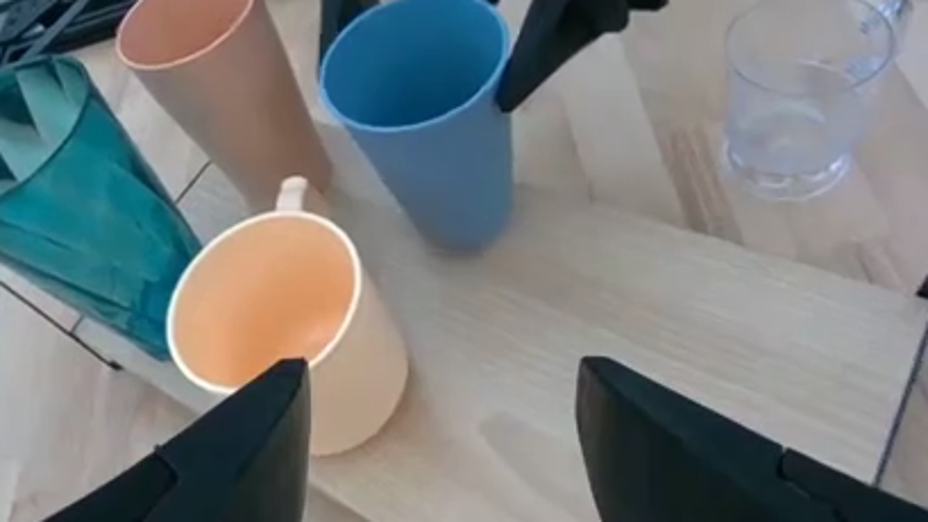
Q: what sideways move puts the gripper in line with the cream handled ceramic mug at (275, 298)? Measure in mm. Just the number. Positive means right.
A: -59
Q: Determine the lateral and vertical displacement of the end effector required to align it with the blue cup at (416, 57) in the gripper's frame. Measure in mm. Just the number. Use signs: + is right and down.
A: (6, -31)
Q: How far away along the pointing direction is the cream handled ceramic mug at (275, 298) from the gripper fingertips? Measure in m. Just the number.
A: 0.219
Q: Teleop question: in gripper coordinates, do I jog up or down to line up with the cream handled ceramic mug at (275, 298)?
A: down
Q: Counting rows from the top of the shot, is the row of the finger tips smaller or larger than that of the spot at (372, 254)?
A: larger
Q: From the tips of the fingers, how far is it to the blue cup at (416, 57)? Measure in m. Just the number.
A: 0.258
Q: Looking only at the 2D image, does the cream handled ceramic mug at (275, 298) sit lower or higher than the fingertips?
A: higher
